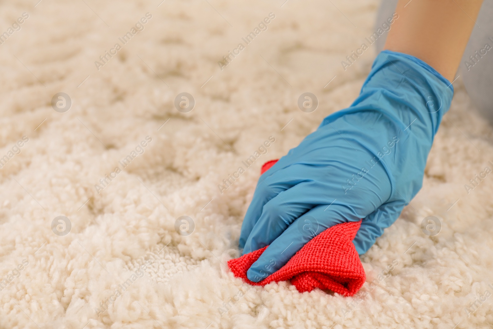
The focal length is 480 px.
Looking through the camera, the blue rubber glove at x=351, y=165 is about 35.3cm away.
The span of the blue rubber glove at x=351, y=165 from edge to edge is 8.8cm.
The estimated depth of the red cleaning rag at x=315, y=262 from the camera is 30.9cm.
